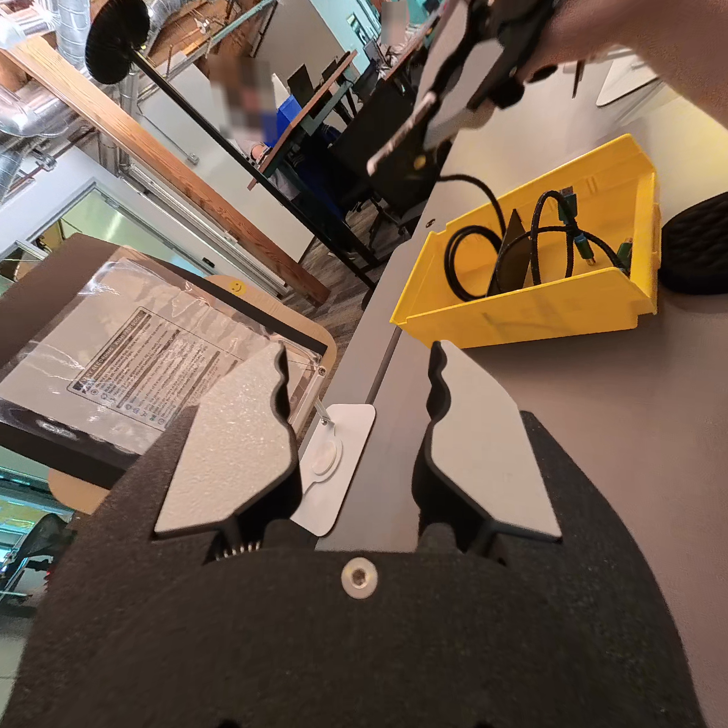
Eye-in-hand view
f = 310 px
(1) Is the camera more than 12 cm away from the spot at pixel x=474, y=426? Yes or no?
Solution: No.
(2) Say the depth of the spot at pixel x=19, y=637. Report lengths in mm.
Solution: Its depth is about 3674 mm.
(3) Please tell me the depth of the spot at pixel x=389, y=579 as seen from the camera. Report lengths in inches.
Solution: Looks like 1.9 in.
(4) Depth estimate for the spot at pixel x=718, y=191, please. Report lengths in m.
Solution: It's roughly 0.341 m from the lens.
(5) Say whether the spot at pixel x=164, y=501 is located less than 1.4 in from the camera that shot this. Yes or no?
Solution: No.
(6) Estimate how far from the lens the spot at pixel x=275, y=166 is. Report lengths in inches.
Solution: Approximately 90.5 in.
